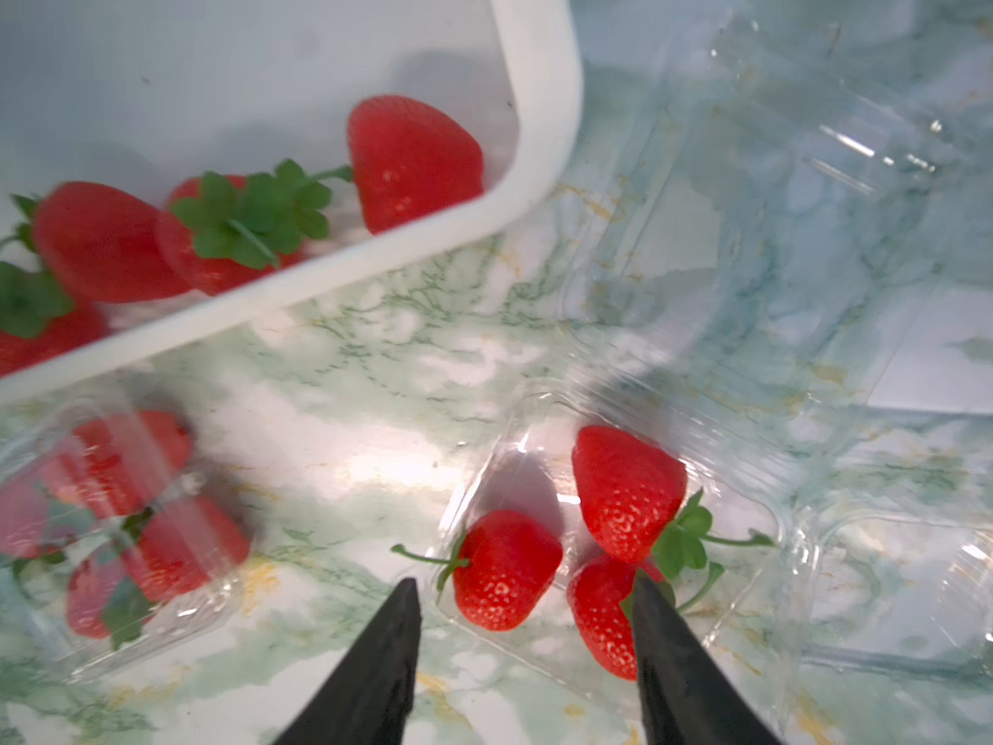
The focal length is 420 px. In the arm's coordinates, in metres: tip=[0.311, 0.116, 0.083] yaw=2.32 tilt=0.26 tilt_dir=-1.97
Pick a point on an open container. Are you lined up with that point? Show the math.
Open container: at (523, 473)
Going straight down, the gripper lands at: (530, 459)
Error right in the picture ≈ -0.003 m
Error up in the picture ≈ -0.006 m
Picture right, in the arm's axes = (cos(yaw), sin(yaw)) = (cos(2.32), sin(2.32)) = (-0.681, 0.732)
Picture up, in the arm's axes = (-sin(yaw), cos(yaw)) = (-0.732, -0.681)
Move = error right · picture right + error up · picture up = -0.003 · (-0.681, 0.732) + (-0.006) · (-0.732, -0.681) = (0.006, 0.002) m
Target = tip + move = (0.311, 0.116) + (0.006, 0.002) = (0.317, 0.118) m
Distance to move = √(0.006² + 0.002²) = 0.006 m
Lined up (within 0.02 m)? 0.006 < 0.02, so yes
